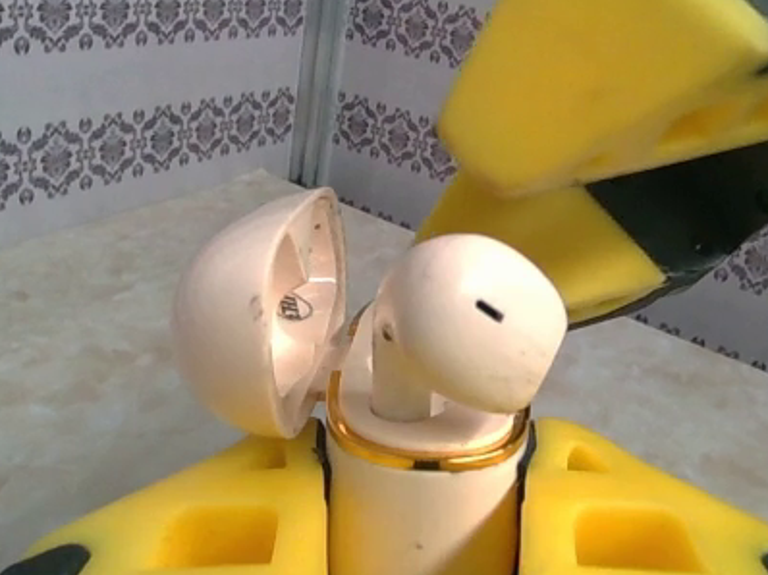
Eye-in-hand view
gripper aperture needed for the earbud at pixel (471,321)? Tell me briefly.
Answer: The width across the earbud at pixel (471,321) works out to 1.9 centimeters.
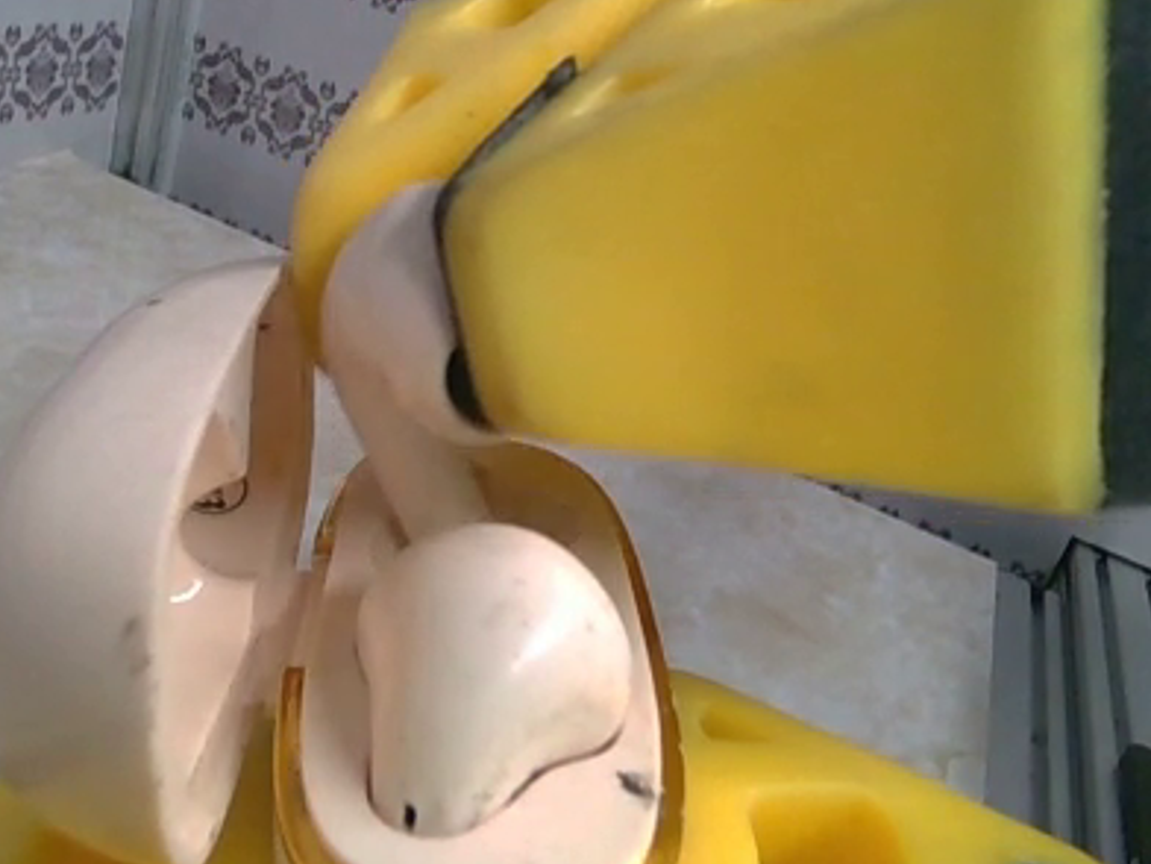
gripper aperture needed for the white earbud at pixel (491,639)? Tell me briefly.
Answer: The width across the white earbud at pixel (491,639) works out to 1.6 centimeters.
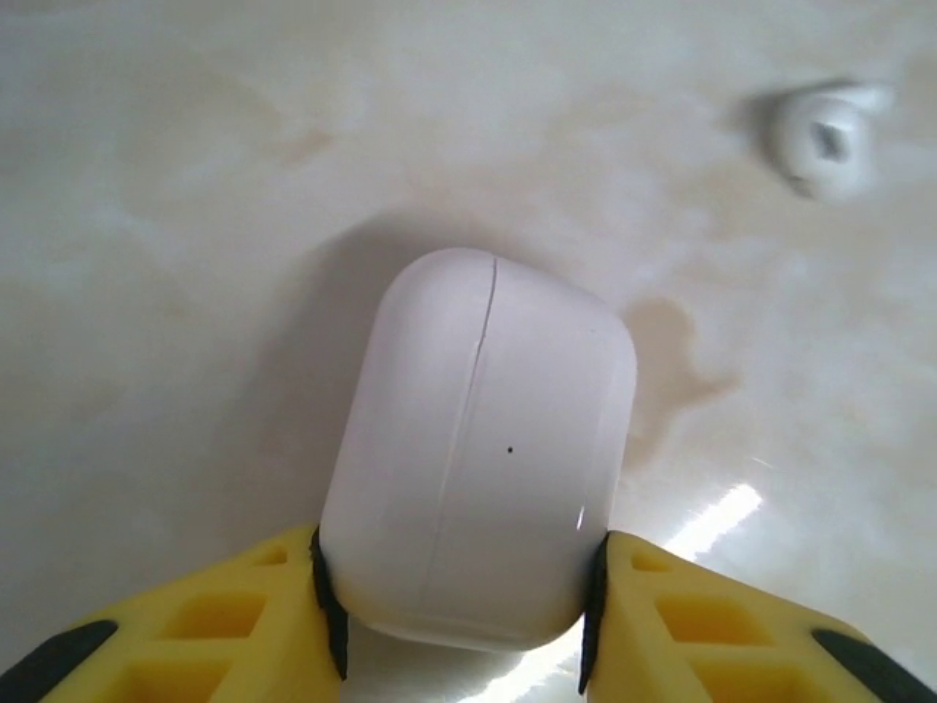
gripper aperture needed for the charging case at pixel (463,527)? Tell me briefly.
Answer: The width across the charging case at pixel (463,527) works out to 4.1 centimeters.
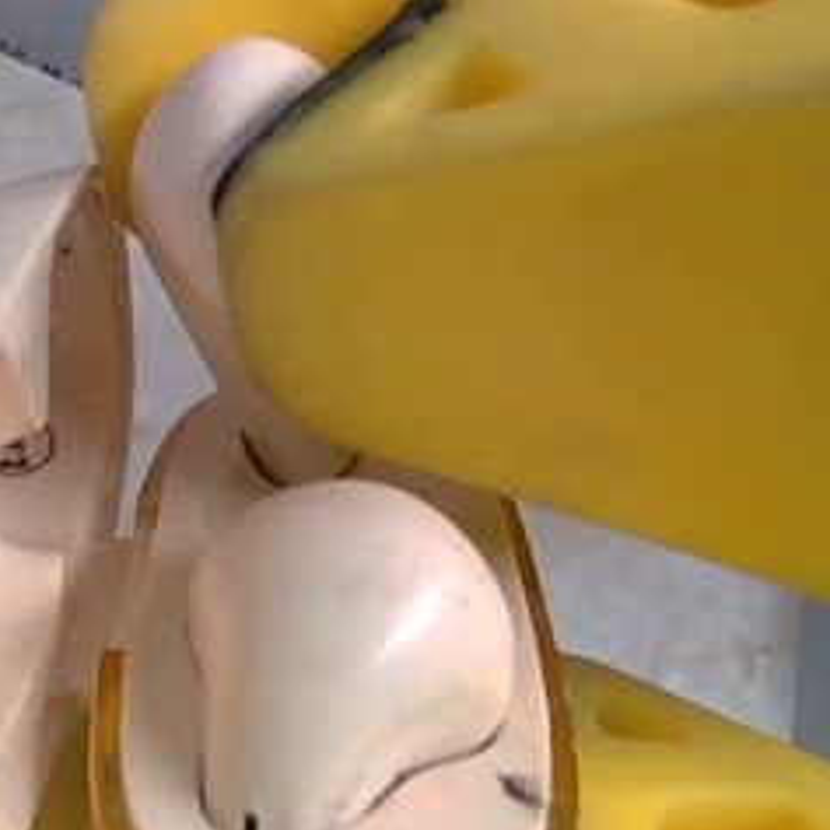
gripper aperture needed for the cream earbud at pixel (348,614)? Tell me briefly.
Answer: The width across the cream earbud at pixel (348,614) works out to 1.4 centimeters.
